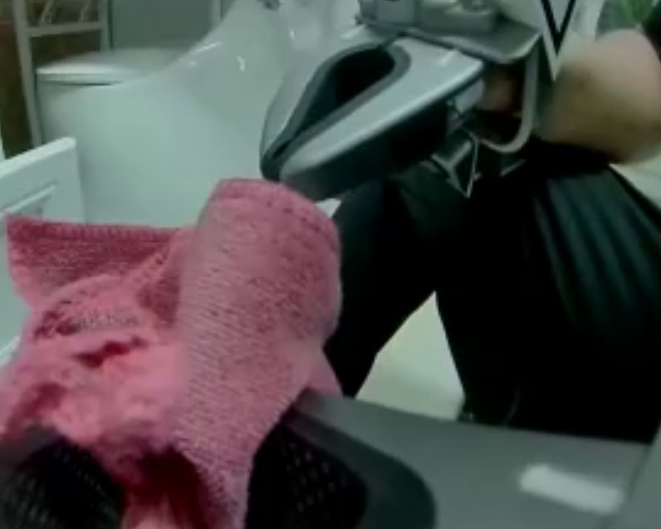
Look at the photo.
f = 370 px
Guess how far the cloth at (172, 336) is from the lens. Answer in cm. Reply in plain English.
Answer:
The cloth at (172, 336) sits 6.9 cm from the camera.
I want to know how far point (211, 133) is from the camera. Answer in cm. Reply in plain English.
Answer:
The camera is separated from point (211, 133) by 64.4 cm.
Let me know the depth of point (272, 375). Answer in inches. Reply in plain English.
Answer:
From where the picture was taken, point (272, 375) is about 3.1 in away.
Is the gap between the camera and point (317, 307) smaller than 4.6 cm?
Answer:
no
